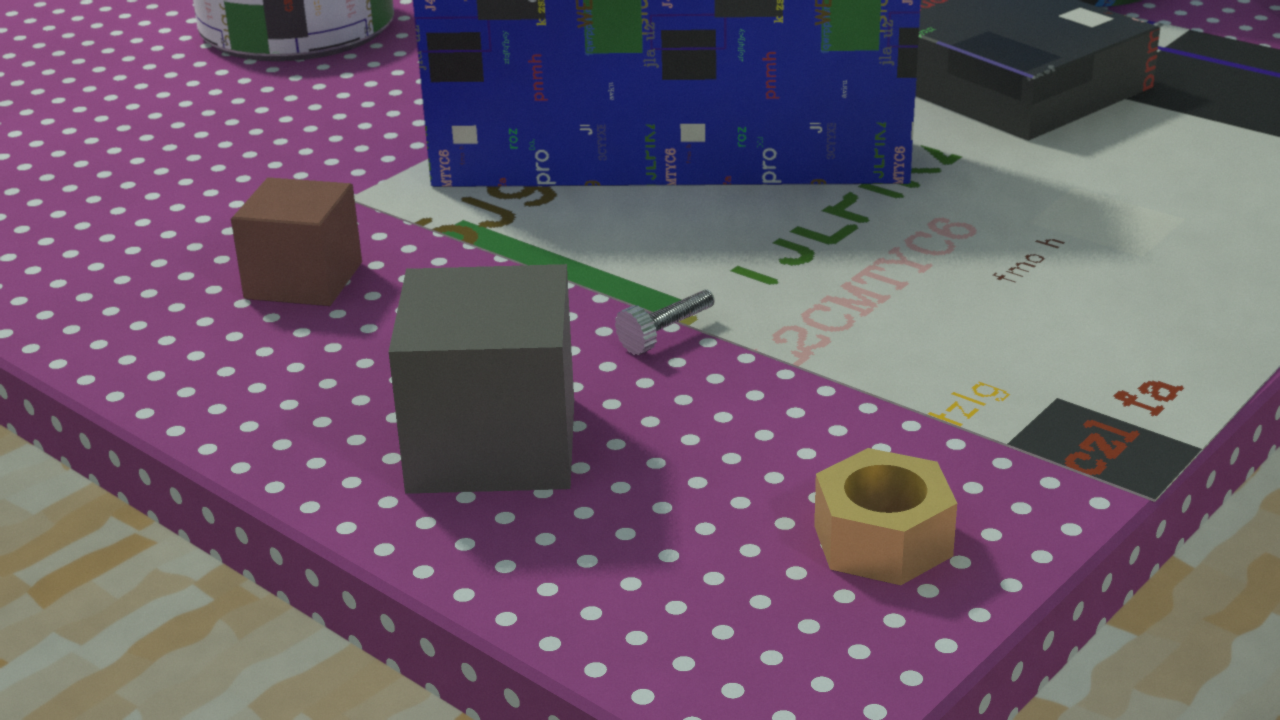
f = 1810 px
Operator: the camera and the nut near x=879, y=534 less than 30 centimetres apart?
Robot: no
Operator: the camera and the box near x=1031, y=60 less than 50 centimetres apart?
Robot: no
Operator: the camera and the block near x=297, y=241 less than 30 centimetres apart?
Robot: no
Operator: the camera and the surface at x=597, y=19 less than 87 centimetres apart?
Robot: yes
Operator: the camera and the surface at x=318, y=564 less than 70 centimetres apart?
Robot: yes
